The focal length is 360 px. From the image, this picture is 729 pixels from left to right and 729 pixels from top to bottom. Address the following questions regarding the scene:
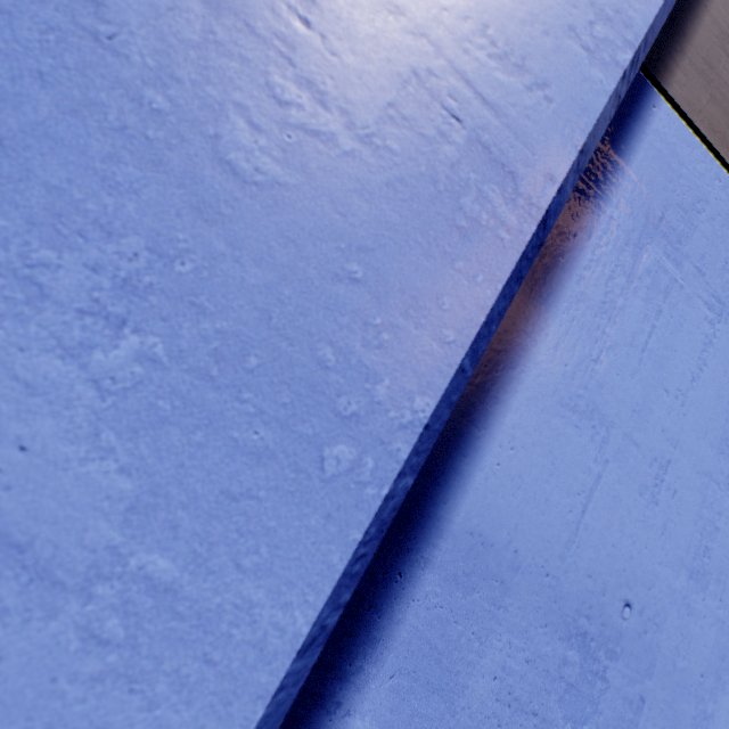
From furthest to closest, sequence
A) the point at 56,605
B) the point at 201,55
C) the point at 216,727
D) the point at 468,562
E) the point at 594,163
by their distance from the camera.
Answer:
the point at 594,163, the point at 468,562, the point at 201,55, the point at 216,727, the point at 56,605

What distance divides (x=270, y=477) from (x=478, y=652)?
0.98 meters

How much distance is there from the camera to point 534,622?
41.3 inches

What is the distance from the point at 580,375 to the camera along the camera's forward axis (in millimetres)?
1194

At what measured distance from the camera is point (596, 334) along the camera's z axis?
123 cm

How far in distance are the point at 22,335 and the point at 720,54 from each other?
8.83 ft

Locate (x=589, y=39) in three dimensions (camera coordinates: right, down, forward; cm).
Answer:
(38, -55, 62)

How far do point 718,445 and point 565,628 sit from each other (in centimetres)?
93

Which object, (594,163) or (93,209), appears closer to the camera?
(93,209)

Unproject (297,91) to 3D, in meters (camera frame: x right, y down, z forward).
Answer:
(-0.08, -0.33, 0.44)

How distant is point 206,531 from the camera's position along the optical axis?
363 millimetres

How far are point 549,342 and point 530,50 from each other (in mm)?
803

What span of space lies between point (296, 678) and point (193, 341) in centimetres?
38

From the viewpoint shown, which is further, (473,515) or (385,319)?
(473,515)

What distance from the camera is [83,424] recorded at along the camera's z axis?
0.34m

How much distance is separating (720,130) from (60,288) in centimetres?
240

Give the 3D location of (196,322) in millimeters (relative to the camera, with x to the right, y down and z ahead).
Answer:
(-174, -43, 378)

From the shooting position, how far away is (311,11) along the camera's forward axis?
1.49 feet

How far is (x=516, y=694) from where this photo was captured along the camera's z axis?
1009 millimetres

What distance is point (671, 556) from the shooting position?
1.25m

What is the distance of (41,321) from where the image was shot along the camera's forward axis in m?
0.34

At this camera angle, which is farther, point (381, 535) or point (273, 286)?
point (381, 535)

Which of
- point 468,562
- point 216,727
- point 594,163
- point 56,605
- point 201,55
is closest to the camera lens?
point 56,605
